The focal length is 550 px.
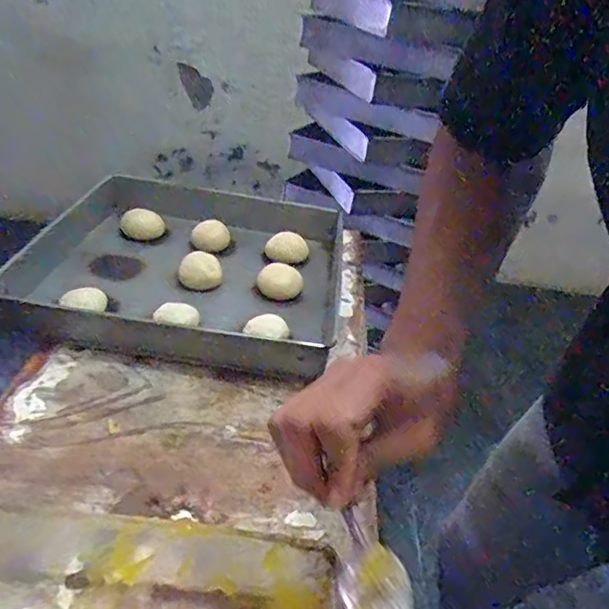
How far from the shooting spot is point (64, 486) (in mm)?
505

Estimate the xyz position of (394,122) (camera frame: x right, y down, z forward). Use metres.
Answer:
(0.177, -0.360, 1.093)

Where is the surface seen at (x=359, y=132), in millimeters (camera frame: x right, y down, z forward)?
(110, -346, 1107)

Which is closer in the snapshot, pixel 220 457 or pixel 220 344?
pixel 220 457

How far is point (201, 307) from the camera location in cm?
77.9

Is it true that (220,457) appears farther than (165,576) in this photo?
Yes

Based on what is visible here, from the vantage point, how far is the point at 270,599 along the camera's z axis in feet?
1.386

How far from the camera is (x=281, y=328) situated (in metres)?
0.698

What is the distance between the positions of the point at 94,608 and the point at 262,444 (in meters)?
0.217

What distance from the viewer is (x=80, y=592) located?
0.421 meters

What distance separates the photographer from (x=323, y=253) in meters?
0.921

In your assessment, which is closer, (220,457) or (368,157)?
(220,457)

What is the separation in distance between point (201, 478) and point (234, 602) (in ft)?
0.429

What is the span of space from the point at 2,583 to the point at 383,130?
38.13 inches

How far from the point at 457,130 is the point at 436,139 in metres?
0.046

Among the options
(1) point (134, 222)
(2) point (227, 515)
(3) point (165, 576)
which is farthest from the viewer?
(1) point (134, 222)

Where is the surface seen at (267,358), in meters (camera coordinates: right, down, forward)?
(-0.045, 0.065, 0.668)

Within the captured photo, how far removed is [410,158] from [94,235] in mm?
638

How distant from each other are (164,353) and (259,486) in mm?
216

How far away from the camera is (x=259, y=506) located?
51.2cm

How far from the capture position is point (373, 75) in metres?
1.032

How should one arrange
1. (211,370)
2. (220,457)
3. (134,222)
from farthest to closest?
(134,222), (211,370), (220,457)

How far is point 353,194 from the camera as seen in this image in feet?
3.852
